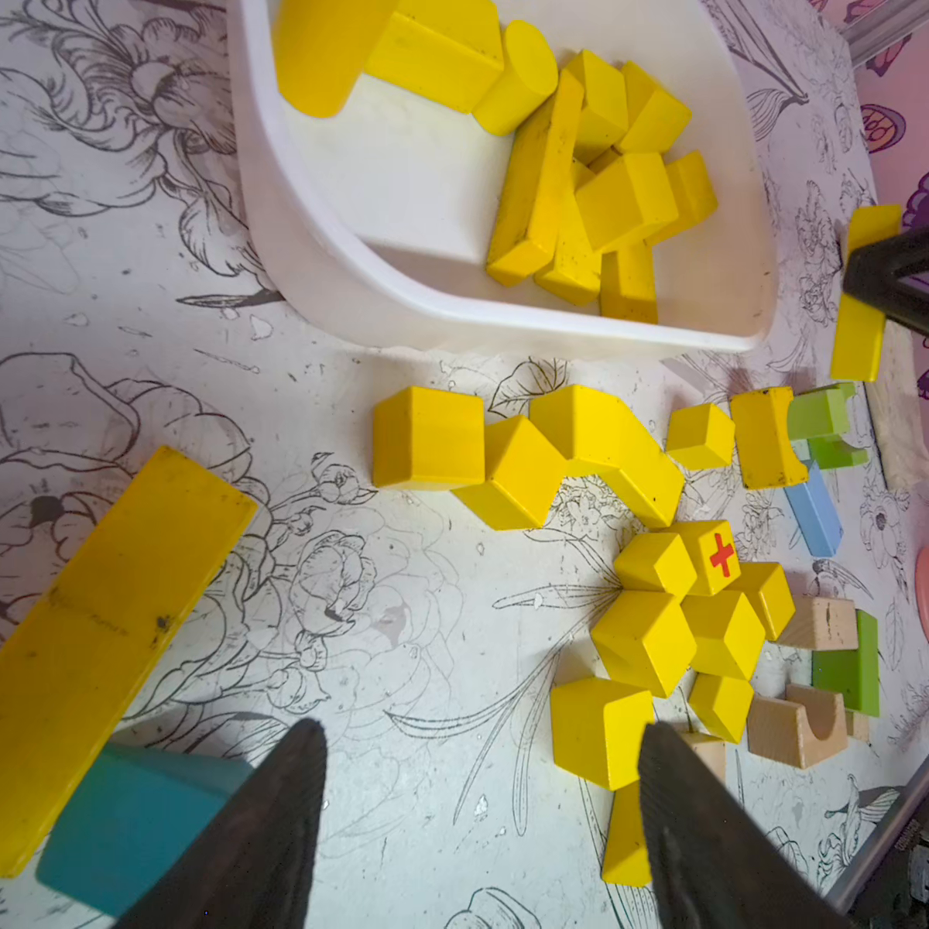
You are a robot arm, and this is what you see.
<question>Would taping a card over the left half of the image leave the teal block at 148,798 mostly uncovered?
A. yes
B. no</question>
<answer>B. no</answer>
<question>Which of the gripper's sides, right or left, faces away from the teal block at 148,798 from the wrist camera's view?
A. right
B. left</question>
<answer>A. right</answer>
